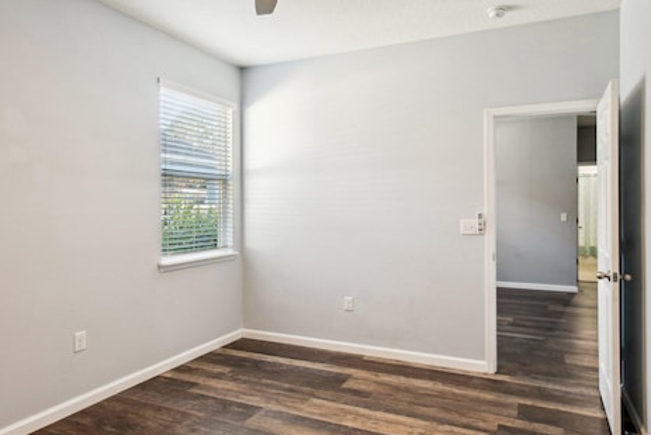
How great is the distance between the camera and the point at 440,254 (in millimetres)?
3673

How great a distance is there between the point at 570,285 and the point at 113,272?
20.3 feet

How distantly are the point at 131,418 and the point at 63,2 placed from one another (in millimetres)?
2595

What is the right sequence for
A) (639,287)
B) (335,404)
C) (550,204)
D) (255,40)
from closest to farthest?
(639,287) → (335,404) → (255,40) → (550,204)

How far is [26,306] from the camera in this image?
259 cm

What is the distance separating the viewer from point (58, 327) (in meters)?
2.77

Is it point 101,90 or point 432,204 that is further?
point 432,204

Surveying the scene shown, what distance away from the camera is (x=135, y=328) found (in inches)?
130

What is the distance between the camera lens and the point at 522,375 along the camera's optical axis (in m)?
3.46

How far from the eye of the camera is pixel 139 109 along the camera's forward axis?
3297 millimetres

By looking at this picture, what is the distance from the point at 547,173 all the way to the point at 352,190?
427 centimetres

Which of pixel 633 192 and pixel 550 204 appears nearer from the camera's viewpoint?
pixel 633 192

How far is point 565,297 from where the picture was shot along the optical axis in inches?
243

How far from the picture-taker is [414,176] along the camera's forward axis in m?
3.74

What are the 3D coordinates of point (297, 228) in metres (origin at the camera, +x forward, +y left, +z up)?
(4.23, 0.26, -0.10)

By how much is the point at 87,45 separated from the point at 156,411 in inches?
94.3

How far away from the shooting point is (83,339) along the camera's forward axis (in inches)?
115

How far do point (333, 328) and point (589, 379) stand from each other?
6.64 feet

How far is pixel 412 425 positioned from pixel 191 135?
9.13 ft

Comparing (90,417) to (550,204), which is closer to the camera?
(90,417)

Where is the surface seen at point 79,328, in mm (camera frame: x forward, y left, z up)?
(2903, 1571, -705)

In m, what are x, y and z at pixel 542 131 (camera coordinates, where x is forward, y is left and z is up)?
(6.81, -3.30, 1.31)

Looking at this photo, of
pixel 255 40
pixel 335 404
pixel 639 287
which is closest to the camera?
pixel 639 287
